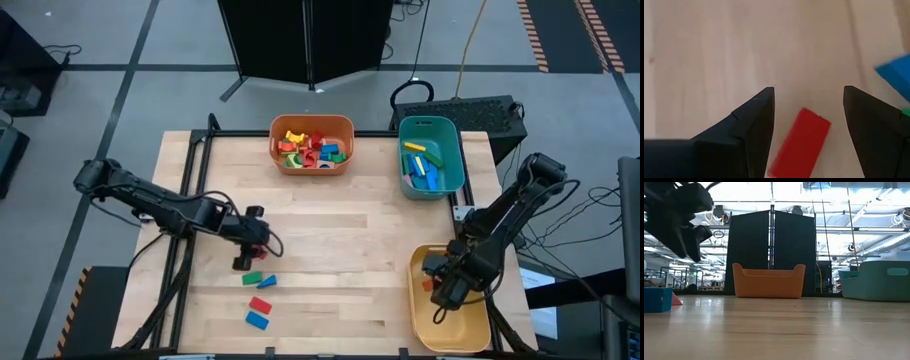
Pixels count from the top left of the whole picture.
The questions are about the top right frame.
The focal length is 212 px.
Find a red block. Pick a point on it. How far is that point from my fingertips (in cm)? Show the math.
Where the fingertips would meet: at (809, 99), depth ≈ 11.0 cm
Red block: at (801, 143), depth ≈ 15.9 cm
Forward = object depth - fingertip depth = 15.9 - 11.0 = 4.9 cm
Right of the fingertips ≈ -0.1 cm
Down from the fingertips ≈ 4.1 cm
Straight-line distance = √(forward² + right² + down²) = √(4.9² + (-0.1)² + 4.1²) = 6.4 cm
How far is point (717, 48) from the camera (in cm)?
19.5
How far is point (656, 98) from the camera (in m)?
0.19
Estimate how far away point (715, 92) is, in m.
0.19
